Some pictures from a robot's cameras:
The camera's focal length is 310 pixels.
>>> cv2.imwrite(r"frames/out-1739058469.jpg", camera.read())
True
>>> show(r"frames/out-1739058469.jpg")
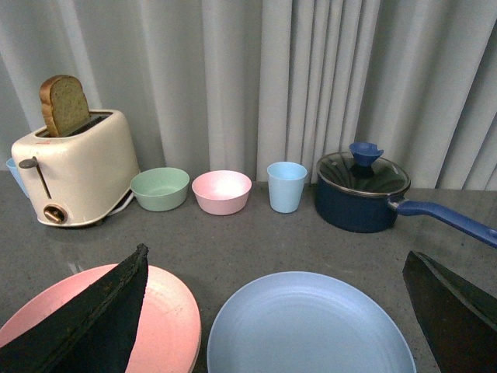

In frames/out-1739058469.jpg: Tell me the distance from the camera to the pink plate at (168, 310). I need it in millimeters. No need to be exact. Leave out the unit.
399
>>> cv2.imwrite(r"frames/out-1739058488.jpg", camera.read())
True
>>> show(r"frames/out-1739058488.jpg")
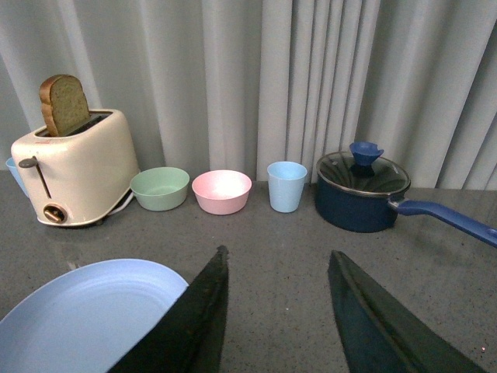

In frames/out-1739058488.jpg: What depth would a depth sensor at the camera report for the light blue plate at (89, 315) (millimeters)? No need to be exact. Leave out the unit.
385
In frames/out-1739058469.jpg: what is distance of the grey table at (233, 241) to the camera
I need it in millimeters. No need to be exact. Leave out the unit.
542
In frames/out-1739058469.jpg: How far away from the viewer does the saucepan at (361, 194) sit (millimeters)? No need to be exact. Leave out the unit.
517
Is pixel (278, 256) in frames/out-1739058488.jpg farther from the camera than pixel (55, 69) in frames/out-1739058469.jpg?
nope
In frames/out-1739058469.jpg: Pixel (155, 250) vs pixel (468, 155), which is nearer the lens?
pixel (155, 250)
